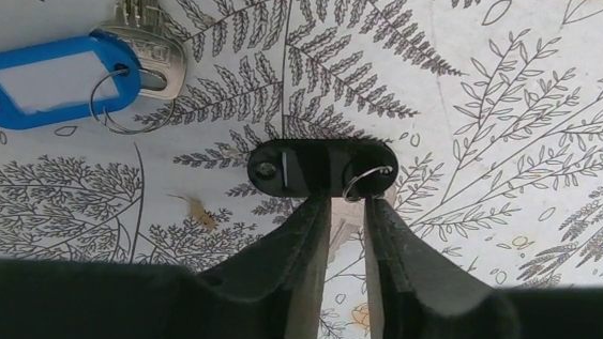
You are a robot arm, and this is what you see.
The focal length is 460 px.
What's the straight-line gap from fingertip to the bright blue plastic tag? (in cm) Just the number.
9.6
